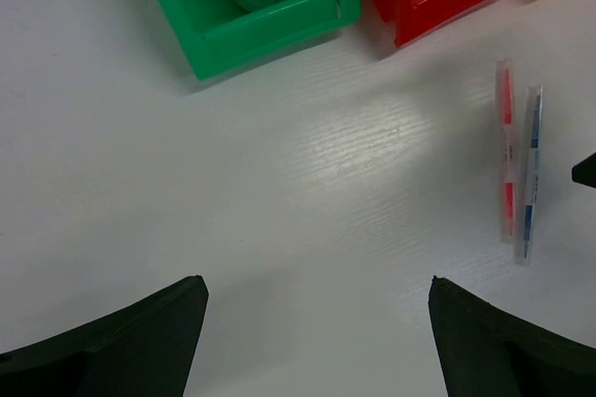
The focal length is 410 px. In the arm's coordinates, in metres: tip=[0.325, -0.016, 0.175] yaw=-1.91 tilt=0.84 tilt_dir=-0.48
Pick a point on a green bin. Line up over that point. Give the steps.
Green bin: at (256, 29)
Going straight down, the gripper lands at: (288, 251)
Gap right in the picture ≈ -0.022 m
Gap up in the picture ≈ 0.145 m
Picture right, in the arm's axes = (cos(yaw), sin(yaw)) = (cos(-1.91), sin(-1.91)) = (-0.333, -0.943)
Picture up, in the arm's axes = (-sin(yaw), cos(yaw)) = (0.943, -0.333)
Move = gap right × picture right + gap up × picture up = -0.022 × (-0.333, -0.943) + 0.145 × (0.943, -0.333) = (0.144, -0.028) m
New position = tip + move = (0.325, -0.016) + (0.144, -0.028) = (0.469, -0.044) m
Distance to move = √(0.144² + (-0.028)²) = 0.147 m
Lined up before moving (within 0.02 m)? 0.147 ≥ 0.02, so no
